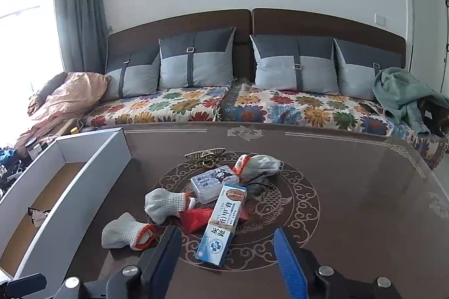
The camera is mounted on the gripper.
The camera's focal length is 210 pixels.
Which way should the wrist camera pan, left or right, to bring the cloth at <122, 232> to the middle of the image?
left

Is the cloth at <122, 232> closer to the left or right edge of the photo?
left

